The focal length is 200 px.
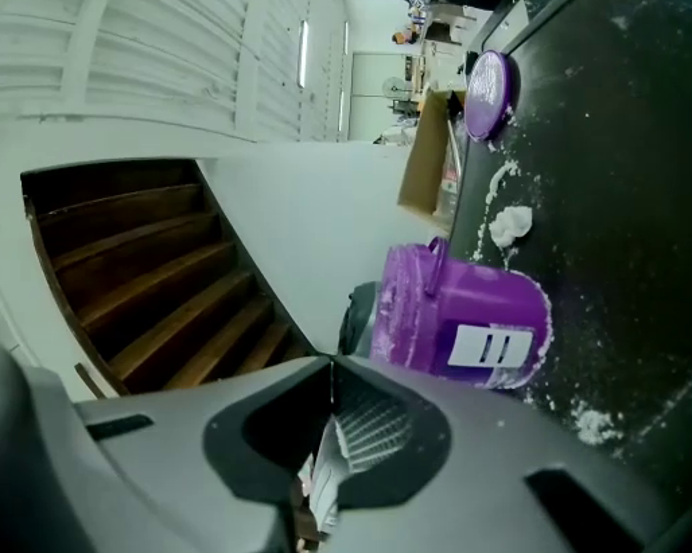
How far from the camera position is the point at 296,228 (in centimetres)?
141.2

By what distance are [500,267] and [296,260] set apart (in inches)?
54.82

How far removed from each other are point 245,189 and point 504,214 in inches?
62.50

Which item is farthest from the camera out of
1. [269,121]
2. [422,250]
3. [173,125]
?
[269,121]

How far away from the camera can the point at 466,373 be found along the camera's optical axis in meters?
0.156

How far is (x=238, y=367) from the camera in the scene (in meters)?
1.210

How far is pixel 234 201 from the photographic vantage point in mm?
1379

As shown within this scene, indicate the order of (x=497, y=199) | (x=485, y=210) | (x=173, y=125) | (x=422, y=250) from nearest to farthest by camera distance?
1. (x=422, y=250)
2. (x=497, y=199)
3. (x=485, y=210)
4. (x=173, y=125)

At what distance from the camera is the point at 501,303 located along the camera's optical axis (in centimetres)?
15.6

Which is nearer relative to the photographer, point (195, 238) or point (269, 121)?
point (195, 238)

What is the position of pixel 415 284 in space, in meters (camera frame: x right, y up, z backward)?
(0.055, -0.007, -0.157)

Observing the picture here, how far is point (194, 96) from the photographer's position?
1.051 meters

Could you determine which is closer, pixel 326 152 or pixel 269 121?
pixel 326 152

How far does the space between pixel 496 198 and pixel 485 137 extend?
11.4cm

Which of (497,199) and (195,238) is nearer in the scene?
(497,199)

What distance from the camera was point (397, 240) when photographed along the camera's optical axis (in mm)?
1364

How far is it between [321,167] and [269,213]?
1.655ft

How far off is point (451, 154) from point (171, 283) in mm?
1542

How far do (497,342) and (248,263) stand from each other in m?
1.663

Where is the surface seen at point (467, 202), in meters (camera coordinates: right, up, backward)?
(0.250, 0.145, -0.366)

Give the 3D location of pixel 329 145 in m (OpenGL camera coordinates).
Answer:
(-0.105, 0.877, -1.199)

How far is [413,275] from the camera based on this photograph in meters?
0.162

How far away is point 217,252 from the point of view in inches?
50.43
